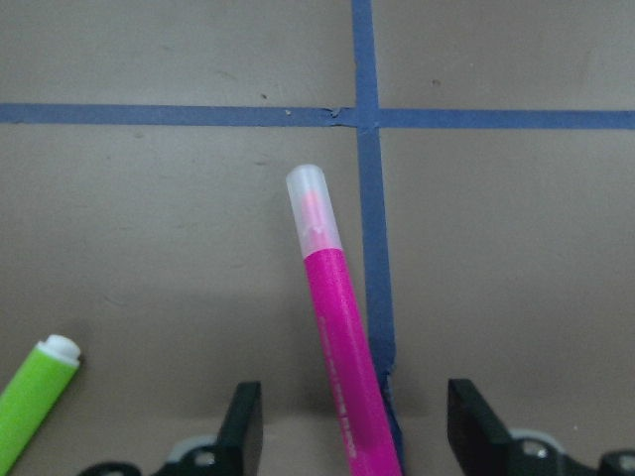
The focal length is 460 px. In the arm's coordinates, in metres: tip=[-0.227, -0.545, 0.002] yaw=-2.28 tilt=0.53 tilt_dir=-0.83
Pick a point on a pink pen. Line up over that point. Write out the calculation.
Pink pen: at (371, 453)
Where the gripper would land: (353, 404)
Offset right in the image ≈ 0.004 m
Offset up in the image ≈ -0.015 m
Image right, in the arm's axes = (cos(yaw), sin(yaw)) = (cos(-2.28), sin(-2.28)) = (-0.651, -0.759)
Image up, in the arm's axes = (-sin(yaw), cos(yaw)) = (0.759, -0.651)
Move = offset right × image right + offset up × image up = 0.004 × (-0.651, -0.759) + (-0.015) × (0.759, -0.651) = (-0.014, 0.007) m
New position = tip + move = (-0.227, -0.545) + (-0.014, 0.007) = (-0.241, -0.538) m
Length of the move = √((-0.014)² + 0.007²) = 0.016 m
Already lined up (within 0.02 m)? 0.016 < 0.02, so yes
